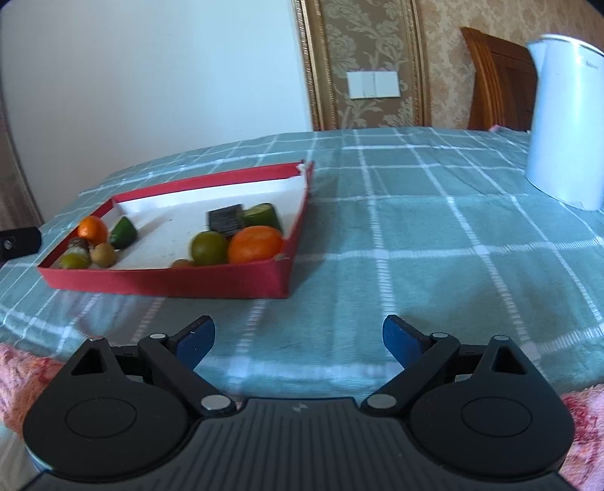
**Question:** Estimate how far from the lens the surface at [184, 65] is. (Unit: cm) Number only.
**Answer:** 71.4

**Question:** the depth at the surface at [340, 274] (cm)? Number only.
**Answer:** 21.1

**Question:** What is the distance between the camera and the surface at [336, 62] (cm)? Number only.
**Answer:** 71.2

**Question:** Can you tell me whether the surface at [123, 118] or the surface at [238, 164] is closer to the camera?
**Answer:** surface at [238, 164]

**Question:** What's the z-distance of the surface at [421, 186] from the camera (cm)? Number only.
**Answer:** 31.8

**Question:** Say how far the surface at [421, 186] is from the surface at [336, 62]. (Unit: cm) Number only.
**Answer:** 63.2

**Question:** How far does the camera sit from the surface at [128, 267] (cm)? Number only.
**Answer:** 25.9

**Question:** Give the 3D distance separating the surface at [340, 274] and the surface at [184, 65]. (Unit: cm) Number only.
**Answer:** 89.5

